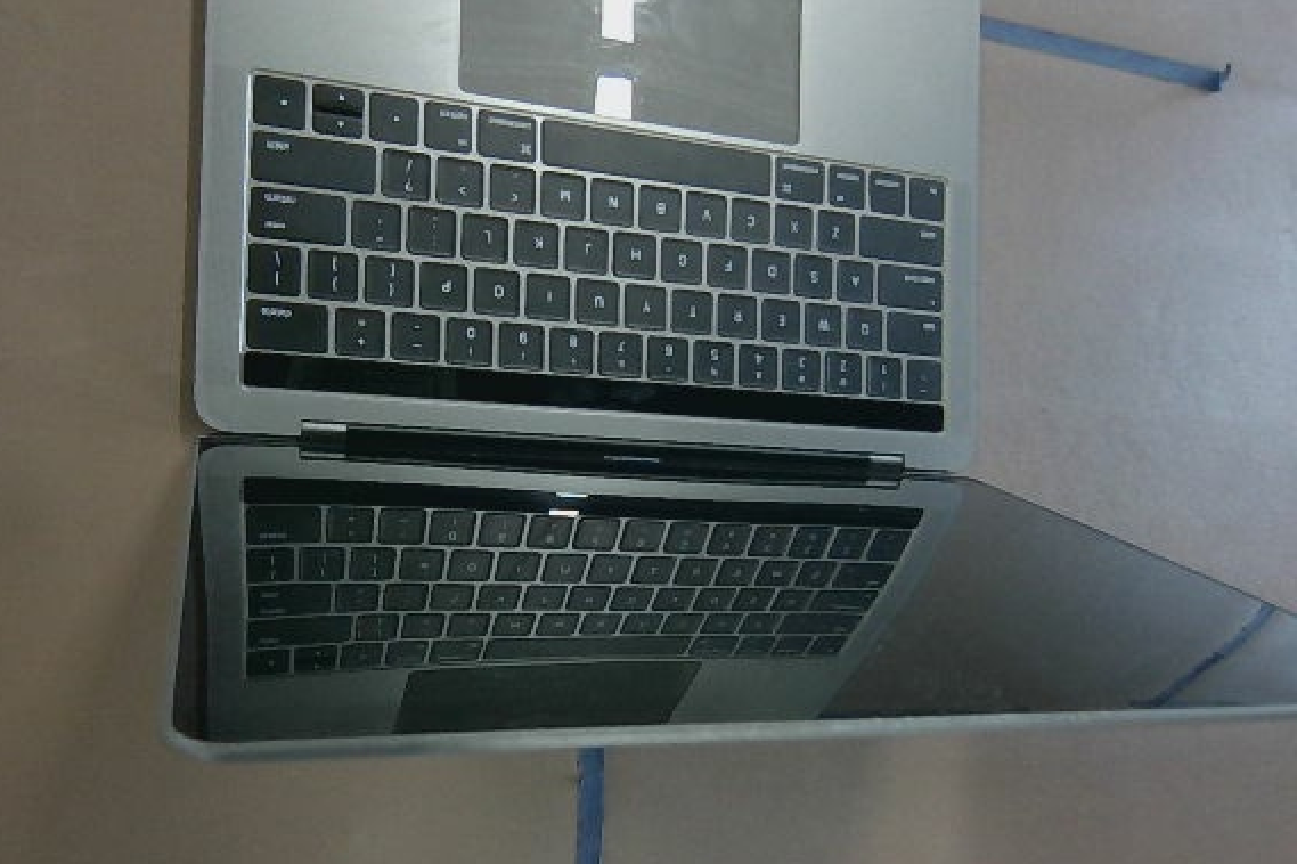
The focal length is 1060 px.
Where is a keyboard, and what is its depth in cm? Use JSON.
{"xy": [443, 249], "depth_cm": 36.9}
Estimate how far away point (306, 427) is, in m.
0.354
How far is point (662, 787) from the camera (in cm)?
40.5
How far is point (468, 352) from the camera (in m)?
0.372
